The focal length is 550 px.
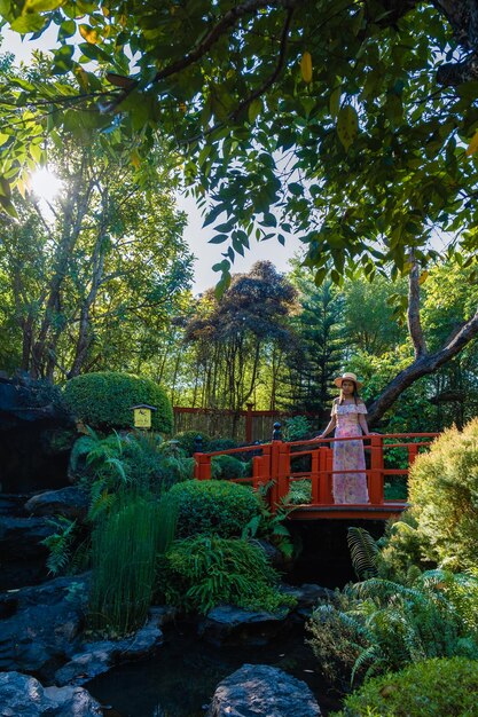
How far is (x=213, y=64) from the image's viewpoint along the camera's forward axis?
7.81 ft

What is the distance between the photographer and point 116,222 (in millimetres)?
12844

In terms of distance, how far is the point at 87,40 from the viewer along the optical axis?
2.13 m

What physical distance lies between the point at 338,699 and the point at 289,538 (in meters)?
3.90

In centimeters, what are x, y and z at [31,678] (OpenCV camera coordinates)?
(-119, 183, 316)

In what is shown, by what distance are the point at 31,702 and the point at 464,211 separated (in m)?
3.62

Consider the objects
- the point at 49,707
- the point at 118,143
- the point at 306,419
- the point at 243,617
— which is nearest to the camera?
the point at 118,143

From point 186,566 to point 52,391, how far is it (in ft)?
21.6

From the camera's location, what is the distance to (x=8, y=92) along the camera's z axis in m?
2.21

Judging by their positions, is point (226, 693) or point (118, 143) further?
point (226, 693)

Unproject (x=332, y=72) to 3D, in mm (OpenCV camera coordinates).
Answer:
(353, -1074, 2080)

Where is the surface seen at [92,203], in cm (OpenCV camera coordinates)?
(-393, -416, 1483)

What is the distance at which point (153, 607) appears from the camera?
513cm

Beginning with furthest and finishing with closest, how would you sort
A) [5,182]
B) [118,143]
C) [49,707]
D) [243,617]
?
[243,617] → [49,707] → [118,143] → [5,182]

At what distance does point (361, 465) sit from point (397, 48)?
236 inches

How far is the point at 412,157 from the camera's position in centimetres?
255

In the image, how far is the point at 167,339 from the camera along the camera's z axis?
14516mm

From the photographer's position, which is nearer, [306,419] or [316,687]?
[316,687]

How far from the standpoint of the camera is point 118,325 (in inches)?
555

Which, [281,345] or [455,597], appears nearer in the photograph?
[455,597]

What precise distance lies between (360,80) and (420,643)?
3.04 metres

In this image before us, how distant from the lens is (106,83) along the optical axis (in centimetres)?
273

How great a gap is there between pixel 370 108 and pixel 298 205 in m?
0.63
